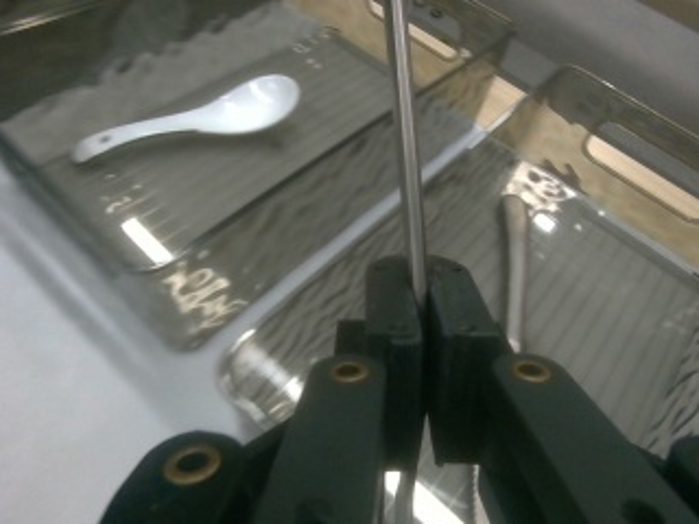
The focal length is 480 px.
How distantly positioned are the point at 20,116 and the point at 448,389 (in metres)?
0.270

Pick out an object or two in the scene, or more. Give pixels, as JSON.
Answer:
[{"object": "thin metal utensil", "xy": [403, 132]}]

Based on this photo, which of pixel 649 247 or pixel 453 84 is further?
pixel 649 247

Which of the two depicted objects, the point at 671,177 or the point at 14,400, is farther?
the point at 671,177

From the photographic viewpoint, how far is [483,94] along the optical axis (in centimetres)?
31.6

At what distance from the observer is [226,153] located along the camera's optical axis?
29.7cm

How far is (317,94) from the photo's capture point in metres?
0.338

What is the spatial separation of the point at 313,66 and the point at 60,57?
0.548 ft

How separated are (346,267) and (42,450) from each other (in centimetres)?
14.6

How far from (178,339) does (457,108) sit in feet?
0.687

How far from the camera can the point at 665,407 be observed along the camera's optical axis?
0.232m

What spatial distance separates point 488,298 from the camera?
0.262 metres

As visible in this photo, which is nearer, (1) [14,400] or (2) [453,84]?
(1) [14,400]

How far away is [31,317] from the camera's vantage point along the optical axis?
0.750 ft

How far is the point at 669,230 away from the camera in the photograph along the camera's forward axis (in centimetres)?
28.6

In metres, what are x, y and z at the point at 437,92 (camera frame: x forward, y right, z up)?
(0.254, 0.048, 0.091)

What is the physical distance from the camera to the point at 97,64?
263 millimetres

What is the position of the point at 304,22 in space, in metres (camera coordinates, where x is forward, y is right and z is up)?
(0.364, -0.034, 0.183)
